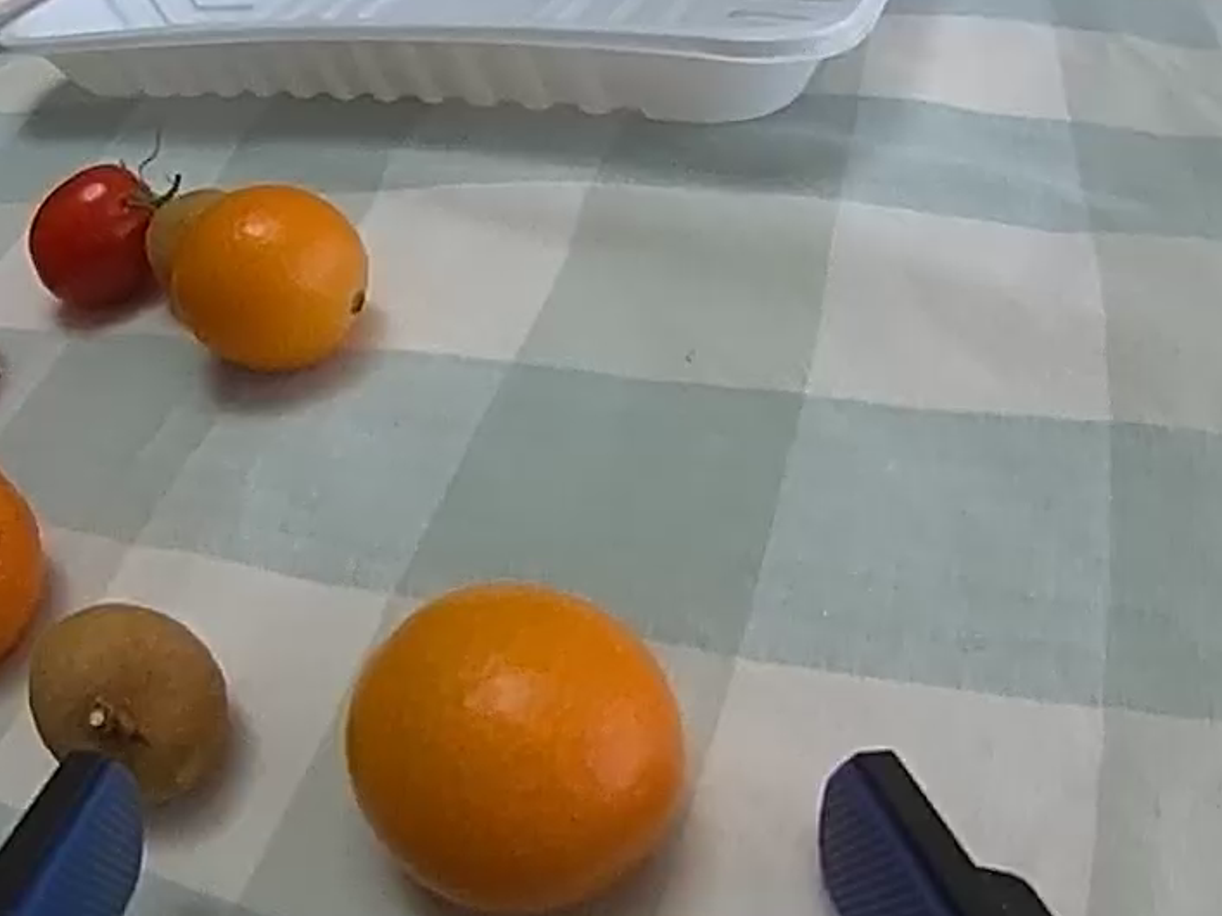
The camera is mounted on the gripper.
**Question:** If my eyes are on the orange located at 515,749 and I'm where the camera is, should I glance right or left to spot the brownish round fruit located at 130,700?
**Answer:** Left.

**Question:** Would cropping away the left half of the photo leave the brownish round fruit located at 130,700 in it?
**Answer:** No.

